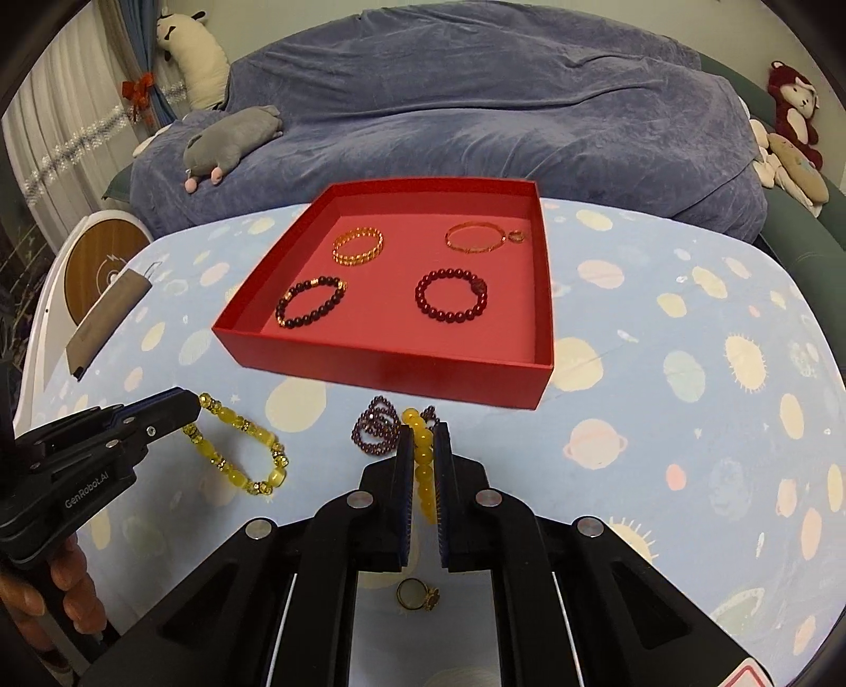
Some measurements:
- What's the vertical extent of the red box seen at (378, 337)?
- It stands 5.0 cm high.
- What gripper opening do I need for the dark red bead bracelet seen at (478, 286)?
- Just about 5.9 cm.
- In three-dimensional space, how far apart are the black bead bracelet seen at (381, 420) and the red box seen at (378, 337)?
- Somewhere around 7.3 cm.
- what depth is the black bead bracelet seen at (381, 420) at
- It's 21.0 cm away.
